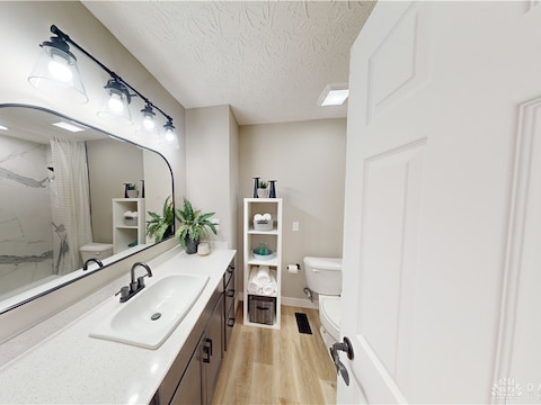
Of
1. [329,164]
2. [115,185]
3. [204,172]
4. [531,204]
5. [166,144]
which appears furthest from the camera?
[329,164]

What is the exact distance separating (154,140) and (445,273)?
64.3 inches

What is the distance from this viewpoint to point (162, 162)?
149 cm

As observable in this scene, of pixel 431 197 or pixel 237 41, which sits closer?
pixel 431 197

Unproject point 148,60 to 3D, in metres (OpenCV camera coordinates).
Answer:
(-0.79, -0.91, 1.19)

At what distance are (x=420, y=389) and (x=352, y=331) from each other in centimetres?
28

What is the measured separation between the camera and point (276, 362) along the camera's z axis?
5.34ft

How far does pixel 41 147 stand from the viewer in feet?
2.26

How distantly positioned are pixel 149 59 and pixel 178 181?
903mm

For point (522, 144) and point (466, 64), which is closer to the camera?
point (522, 144)

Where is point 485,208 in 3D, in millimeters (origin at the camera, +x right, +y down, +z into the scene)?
(316, 10, 354)

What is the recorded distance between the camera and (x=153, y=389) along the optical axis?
1.85 feet

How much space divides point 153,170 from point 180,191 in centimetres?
39

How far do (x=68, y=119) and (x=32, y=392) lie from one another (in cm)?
98

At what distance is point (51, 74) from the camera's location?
0.66 metres

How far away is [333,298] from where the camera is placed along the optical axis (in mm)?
1882

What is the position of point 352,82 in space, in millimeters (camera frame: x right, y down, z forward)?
(282, -439, 789)

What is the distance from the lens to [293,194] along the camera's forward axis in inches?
91.3

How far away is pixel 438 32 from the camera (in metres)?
0.43

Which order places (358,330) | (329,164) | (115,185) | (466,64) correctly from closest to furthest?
(466,64)
(358,330)
(115,185)
(329,164)

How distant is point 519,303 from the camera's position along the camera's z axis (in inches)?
12.8

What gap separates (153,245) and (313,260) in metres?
1.57
